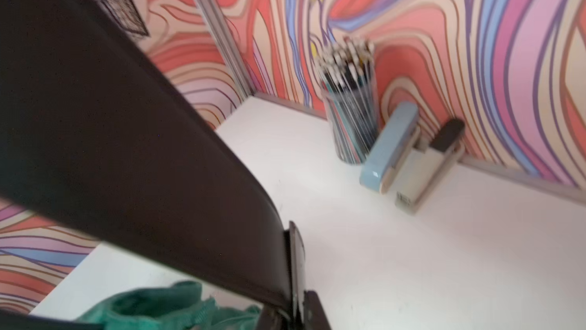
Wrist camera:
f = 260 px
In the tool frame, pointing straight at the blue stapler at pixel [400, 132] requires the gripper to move down.
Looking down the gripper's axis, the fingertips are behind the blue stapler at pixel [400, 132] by 13.2 inches.
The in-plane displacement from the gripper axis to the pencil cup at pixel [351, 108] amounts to 3.2 inches to the right and 1.2 inches down.
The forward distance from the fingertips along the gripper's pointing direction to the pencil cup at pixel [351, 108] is 12.9 inches.
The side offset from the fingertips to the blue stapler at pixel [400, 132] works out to 6.6 inches to the right.
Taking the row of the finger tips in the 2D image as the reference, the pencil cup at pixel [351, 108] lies above it.
